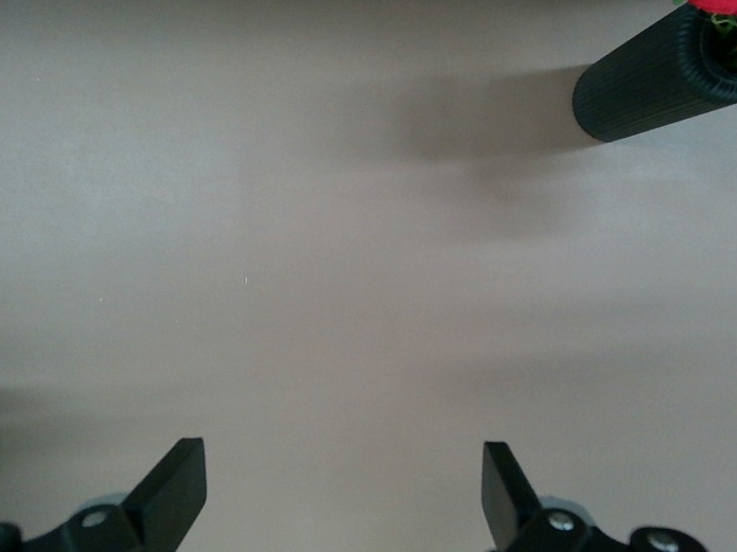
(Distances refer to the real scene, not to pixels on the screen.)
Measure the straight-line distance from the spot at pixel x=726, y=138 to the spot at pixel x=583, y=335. Close to 30.3 cm.
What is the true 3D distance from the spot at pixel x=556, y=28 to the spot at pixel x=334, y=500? Estimated: 64.3 cm.
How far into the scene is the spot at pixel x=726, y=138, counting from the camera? It's 57.8 cm away.
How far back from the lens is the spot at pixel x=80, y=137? The spot at pixel x=80, y=137 sits about 54.6 cm away.
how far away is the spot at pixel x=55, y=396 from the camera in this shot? Looks like 57.6 cm.
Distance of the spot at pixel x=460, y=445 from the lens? 60.3 cm or so.
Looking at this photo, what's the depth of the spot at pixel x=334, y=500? 60.4 cm from the camera.
